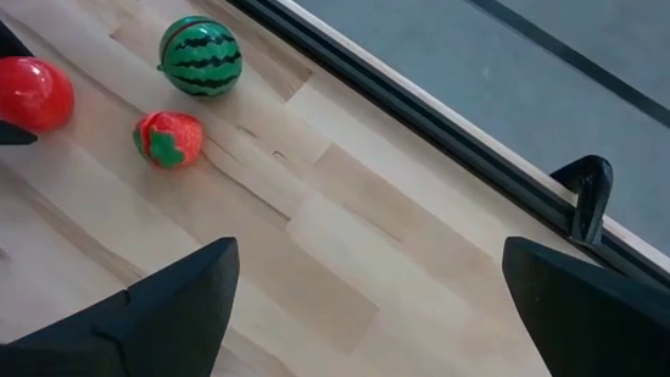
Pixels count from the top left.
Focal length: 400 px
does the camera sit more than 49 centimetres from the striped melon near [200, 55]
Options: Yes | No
No

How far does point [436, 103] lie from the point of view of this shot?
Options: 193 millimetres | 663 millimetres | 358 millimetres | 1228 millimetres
358 millimetres

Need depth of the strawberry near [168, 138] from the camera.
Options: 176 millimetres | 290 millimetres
290 millimetres

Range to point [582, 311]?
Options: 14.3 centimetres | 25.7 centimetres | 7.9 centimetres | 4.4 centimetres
7.9 centimetres

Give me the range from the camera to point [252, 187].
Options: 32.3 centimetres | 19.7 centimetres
32.3 centimetres

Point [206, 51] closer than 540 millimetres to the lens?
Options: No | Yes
Yes

